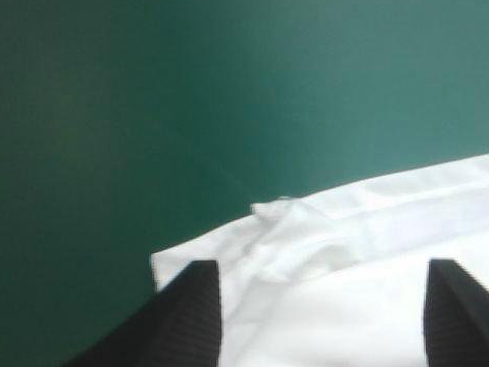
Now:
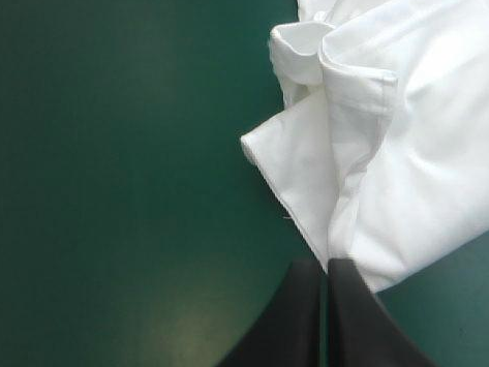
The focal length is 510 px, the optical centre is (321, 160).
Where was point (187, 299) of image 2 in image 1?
out of view
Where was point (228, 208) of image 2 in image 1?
out of view
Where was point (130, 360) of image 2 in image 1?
out of view
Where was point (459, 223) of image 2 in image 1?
out of view
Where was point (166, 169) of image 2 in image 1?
out of view
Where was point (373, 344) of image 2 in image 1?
on the gripper
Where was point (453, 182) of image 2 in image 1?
out of view
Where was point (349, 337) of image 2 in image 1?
on the gripper
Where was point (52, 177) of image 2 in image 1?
out of view
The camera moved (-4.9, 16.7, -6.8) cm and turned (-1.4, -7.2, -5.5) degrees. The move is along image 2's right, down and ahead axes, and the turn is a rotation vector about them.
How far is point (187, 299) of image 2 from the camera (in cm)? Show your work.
In image 1: out of view, so can't triangulate
Depth by eye ≈ 34.0 cm
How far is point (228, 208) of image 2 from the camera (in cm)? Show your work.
In image 1: out of view, so can't triangulate
Depth by eye ≈ 34.8 cm
